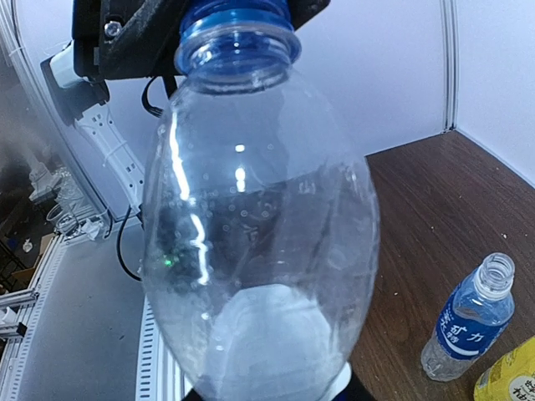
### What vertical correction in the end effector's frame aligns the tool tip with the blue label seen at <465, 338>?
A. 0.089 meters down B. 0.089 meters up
A

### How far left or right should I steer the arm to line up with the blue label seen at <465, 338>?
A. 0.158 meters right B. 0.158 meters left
A

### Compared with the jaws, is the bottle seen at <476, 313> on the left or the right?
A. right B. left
A

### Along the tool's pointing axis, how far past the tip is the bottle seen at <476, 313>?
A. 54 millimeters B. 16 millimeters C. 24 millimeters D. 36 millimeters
A

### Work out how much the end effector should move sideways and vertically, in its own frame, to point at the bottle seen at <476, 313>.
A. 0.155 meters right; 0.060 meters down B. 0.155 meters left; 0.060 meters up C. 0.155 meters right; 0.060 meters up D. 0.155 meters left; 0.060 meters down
A

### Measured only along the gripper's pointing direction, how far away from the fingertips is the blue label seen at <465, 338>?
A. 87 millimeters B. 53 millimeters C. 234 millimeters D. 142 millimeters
B

